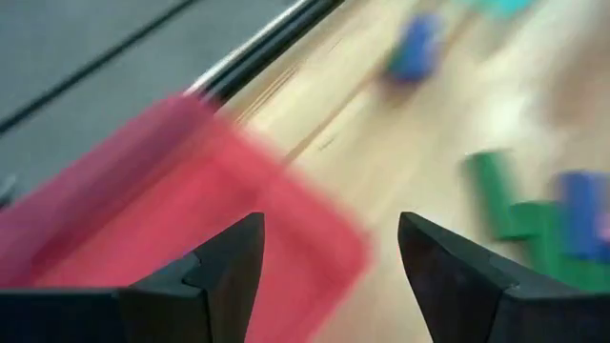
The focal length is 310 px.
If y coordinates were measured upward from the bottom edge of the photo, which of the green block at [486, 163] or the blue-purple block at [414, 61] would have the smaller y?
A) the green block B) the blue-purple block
A) the green block
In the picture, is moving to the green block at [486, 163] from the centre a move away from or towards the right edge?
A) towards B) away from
A) towards
